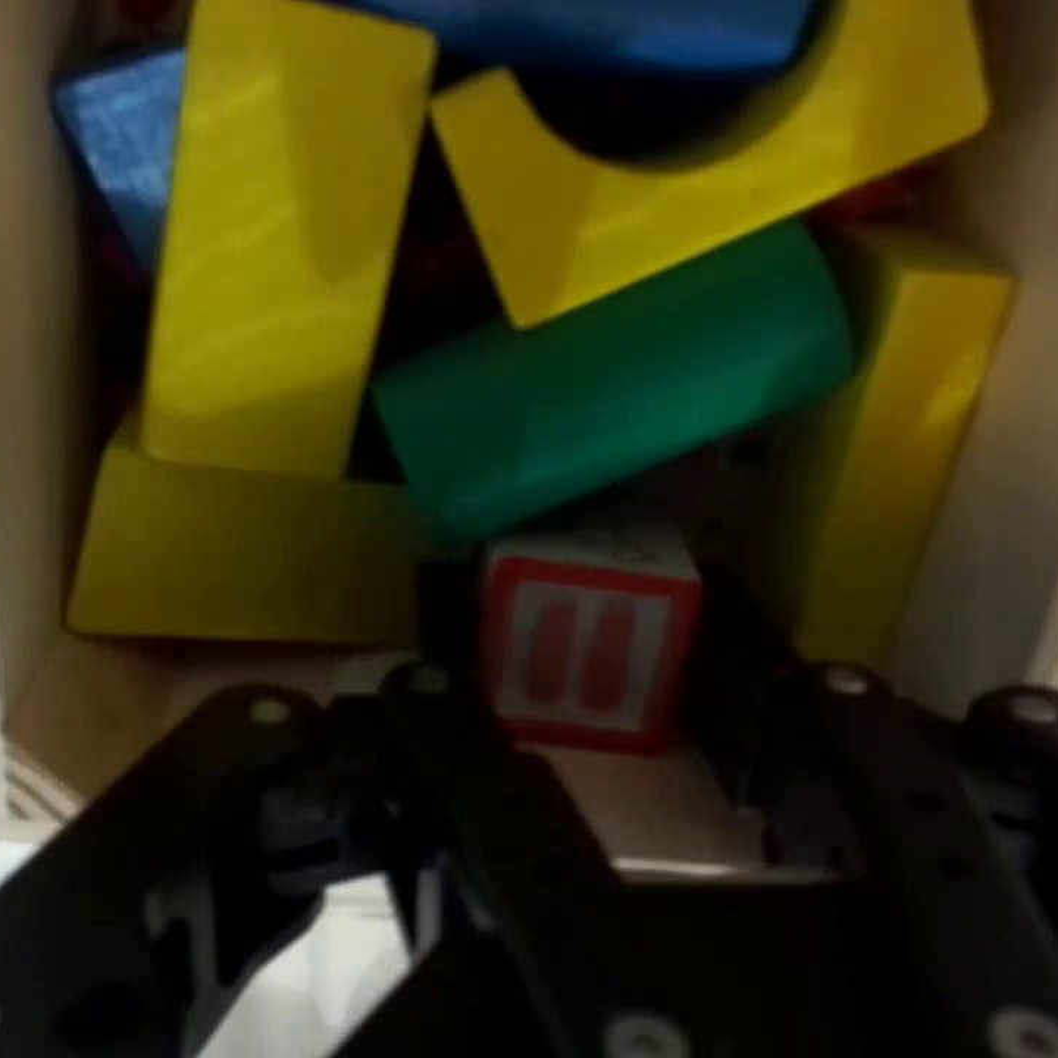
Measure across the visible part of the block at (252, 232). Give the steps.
Physical size ≈ 2.9 cm
Edges: (168, 222), (394, 251)
Size in the image = sqrt((394 - 168)^2 + (251 - 222)^2) = 228 px
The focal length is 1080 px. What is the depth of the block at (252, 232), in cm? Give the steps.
Depth = focal length * physical size / size in the image = 1080 * 2.9 / 228 = 13.7 cm
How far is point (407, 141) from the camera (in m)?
0.132
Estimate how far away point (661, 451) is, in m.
0.146
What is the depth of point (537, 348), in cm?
14.2
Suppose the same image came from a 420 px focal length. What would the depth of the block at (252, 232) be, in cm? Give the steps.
Depth = focal length * physical size / size in the image = 420 * 2.9 / 228 = 5.3 cm
